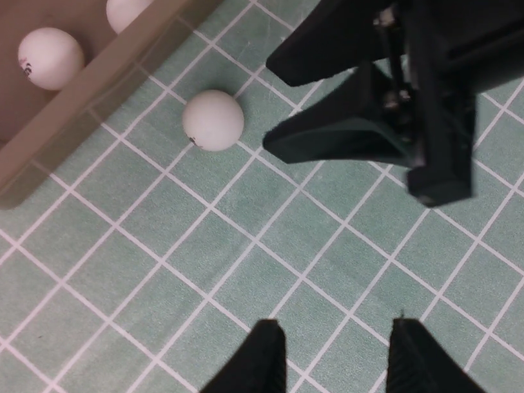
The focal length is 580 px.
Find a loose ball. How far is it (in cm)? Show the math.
Location: (213, 119)
Endpoints: (191, 98), (236, 142)
Span in the image = sqrt((236 - 191)**2 + (142 - 98)**2) = 63 px
Actual span ~ 3.9 cm
Distance = focal length * actual span / span in the image = 580 * 3.9 / 63 = 35.9 cm
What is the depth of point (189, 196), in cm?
38.1
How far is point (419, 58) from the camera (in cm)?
18.9
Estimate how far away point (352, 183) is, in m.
0.40
